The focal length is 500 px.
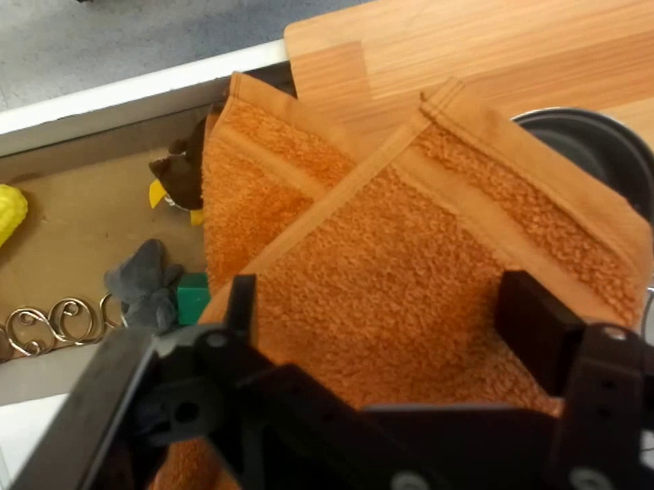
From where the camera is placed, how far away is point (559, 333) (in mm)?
124

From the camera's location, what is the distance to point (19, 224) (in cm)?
36.2

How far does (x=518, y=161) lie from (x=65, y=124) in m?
0.267

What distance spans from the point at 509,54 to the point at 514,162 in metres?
0.126

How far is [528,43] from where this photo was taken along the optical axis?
262 millimetres

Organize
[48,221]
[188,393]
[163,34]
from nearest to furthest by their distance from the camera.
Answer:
[188,393], [48,221], [163,34]

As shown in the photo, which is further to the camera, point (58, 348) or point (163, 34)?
point (163, 34)

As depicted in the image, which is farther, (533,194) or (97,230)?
(97,230)

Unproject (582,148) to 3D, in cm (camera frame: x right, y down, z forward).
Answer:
(13.2, -5.0, 26.6)

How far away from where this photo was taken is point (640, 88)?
0.266m

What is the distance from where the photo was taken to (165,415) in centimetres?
10.1

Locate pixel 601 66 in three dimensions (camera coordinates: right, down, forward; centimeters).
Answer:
(14.0, -9.2, 26.4)

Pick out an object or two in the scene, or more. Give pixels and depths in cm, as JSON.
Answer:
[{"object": "brown toy", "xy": [184, 175], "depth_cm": 33.3}, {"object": "pot", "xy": [600, 147], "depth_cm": 26.4}]

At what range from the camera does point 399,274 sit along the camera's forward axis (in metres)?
0.166

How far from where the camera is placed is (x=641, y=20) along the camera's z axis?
260mm

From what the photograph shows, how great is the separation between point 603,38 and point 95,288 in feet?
1.229

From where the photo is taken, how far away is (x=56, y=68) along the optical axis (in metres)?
0.841

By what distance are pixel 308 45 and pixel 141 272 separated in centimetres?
20.7
